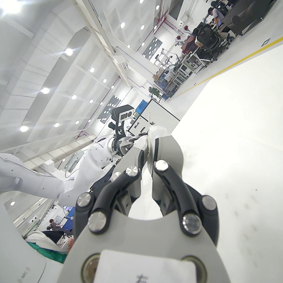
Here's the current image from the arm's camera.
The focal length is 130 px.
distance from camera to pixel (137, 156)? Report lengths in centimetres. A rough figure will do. 11 cm
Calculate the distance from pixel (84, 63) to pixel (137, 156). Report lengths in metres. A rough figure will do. 6.21 m
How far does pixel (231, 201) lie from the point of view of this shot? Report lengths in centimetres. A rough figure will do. 20 cm
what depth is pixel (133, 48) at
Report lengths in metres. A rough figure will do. 5.81 m
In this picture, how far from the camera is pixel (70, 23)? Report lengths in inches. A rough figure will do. 133 in
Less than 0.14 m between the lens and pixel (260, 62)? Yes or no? no
